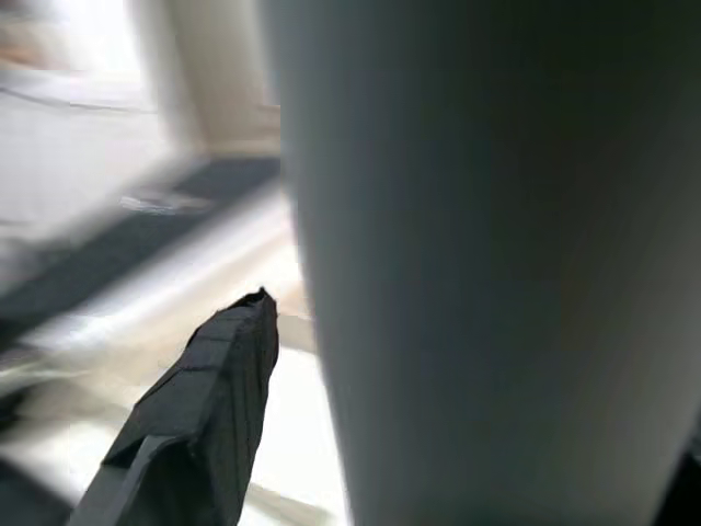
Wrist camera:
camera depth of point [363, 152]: 48 mm
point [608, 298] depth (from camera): 48 mm
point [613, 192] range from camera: 44 mm
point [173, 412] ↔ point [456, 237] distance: 46 mm
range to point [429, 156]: 47 mm
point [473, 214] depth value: 47 mm
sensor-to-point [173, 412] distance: 62 mm
